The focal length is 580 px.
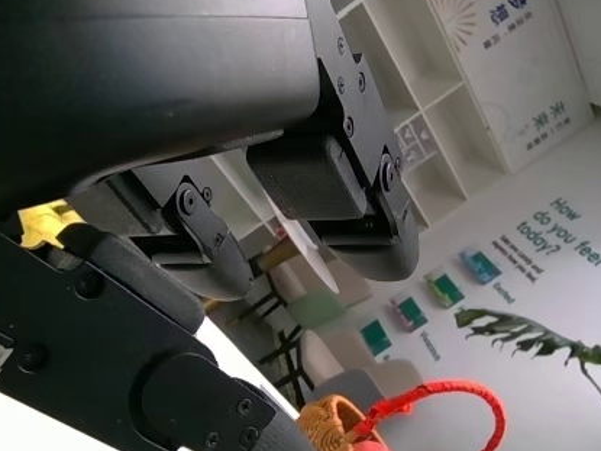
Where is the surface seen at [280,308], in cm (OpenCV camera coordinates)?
(-13.7, 56.7, 390.6)

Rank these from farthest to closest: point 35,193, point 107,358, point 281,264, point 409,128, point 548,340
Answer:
point 409,128, point 281,264, point 548,340, point 107,358, point 35,193

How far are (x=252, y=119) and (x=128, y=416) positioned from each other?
5.4cm

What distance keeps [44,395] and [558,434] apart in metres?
3.07

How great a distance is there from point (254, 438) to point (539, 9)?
4.19 metres

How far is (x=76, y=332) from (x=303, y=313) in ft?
11.62

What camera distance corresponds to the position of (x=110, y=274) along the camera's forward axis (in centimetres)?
9.5

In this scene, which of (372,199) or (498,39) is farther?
(498,39)

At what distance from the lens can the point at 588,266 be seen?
326.9cm

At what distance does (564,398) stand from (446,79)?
226.9 centimetres

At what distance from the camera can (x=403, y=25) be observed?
3.91 m

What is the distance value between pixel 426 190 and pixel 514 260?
3.367 feet

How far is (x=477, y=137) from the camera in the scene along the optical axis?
422.3 centimetres

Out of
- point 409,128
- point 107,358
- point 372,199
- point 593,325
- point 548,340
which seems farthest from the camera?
point 409,128

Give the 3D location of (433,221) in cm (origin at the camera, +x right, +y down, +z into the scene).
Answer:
(100.9, -3.0, 433.2)

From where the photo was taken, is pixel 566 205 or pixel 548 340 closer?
pixel 548 340

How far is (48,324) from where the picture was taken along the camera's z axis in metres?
0.09

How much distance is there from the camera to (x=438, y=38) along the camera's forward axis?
12.467 ft

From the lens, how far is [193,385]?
0.332 ft

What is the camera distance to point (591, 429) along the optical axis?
2.62m

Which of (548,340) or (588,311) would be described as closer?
(548,340)

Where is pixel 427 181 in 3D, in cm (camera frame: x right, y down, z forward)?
(97.4, -32.8, 439.5)

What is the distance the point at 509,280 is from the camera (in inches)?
138.55
